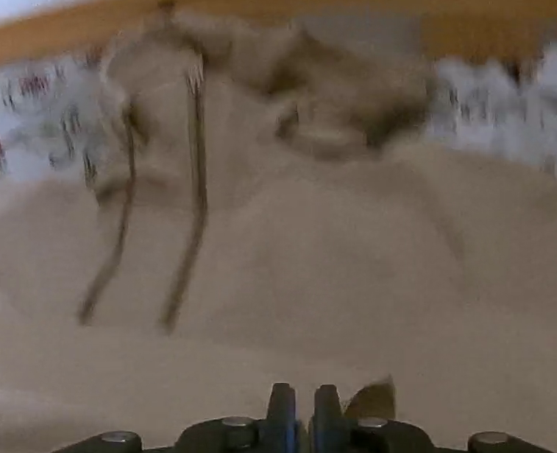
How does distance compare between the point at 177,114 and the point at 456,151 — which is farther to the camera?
the point at 177,114

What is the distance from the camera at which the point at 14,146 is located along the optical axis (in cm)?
48.9

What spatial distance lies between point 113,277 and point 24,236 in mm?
96

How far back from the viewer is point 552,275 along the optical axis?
0.869 ft

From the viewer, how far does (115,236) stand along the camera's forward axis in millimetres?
365

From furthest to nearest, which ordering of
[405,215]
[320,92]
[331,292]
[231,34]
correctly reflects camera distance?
1. [231,34]
2. [320,92]
3. [405,215]
4. [331,292]

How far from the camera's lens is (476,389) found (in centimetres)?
21.9

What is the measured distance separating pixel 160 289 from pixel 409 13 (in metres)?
0.39

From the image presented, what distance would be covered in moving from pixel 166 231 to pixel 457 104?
275mm

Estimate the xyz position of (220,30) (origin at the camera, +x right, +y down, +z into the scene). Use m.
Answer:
(-0.054, -0.178, 0.476)

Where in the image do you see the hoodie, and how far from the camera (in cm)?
[299, 289], 31.4 cm

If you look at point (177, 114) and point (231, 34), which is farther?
point (231, 34)

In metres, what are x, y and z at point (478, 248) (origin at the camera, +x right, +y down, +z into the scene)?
(0.115, 0.012, 0.302)

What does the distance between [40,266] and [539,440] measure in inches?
12.66

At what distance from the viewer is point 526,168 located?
0.33 meters

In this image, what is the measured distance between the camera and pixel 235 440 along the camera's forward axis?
0.09 meters

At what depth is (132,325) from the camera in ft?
1.02

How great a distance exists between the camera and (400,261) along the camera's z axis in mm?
317
